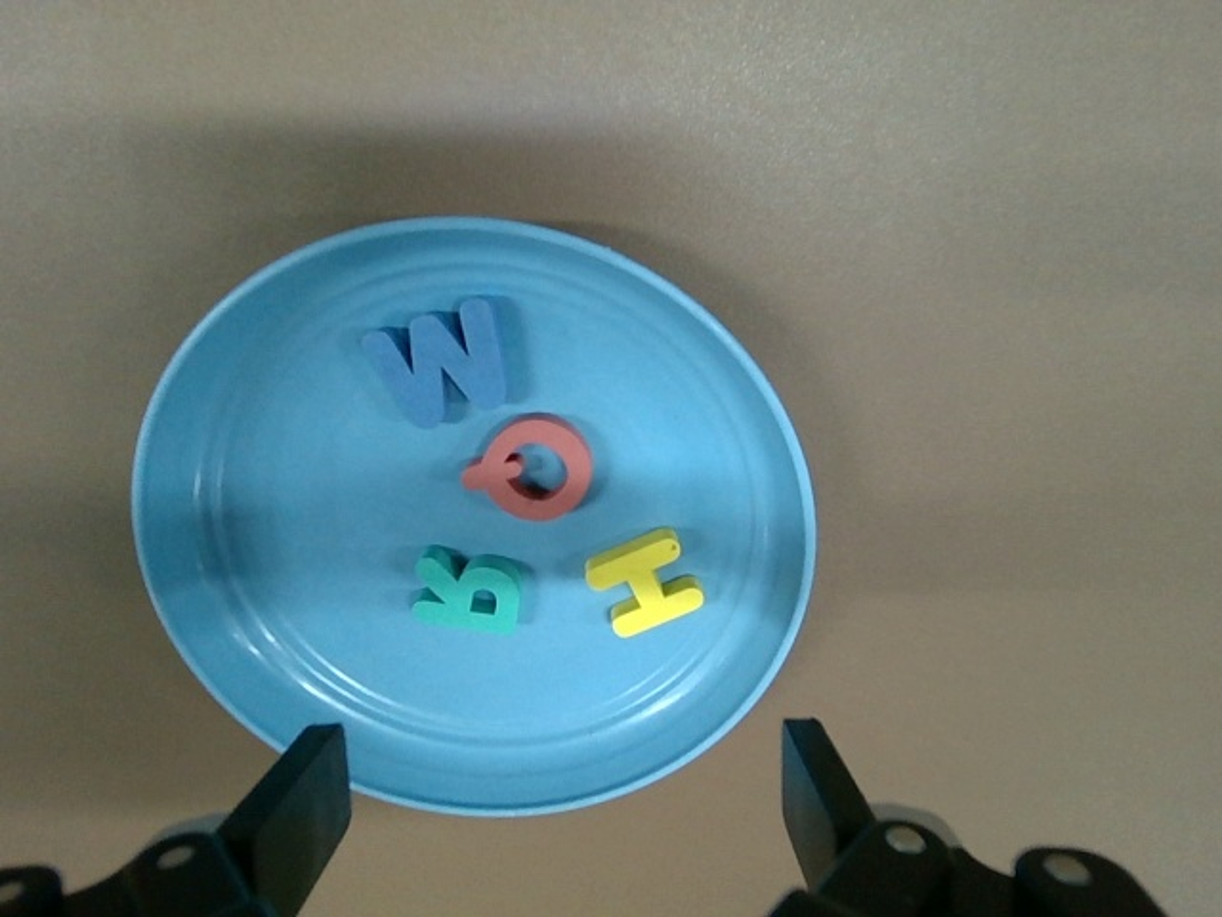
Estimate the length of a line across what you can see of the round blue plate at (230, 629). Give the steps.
Actual span: about 19.3 cm
Edges: (171, 360), (778, 671)
Apparent span = sqrt((778 - 171)^2 + (671 - 360)^2) = 682 px
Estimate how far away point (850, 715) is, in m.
0.269
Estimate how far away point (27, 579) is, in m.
0.244
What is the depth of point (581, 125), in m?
0.194
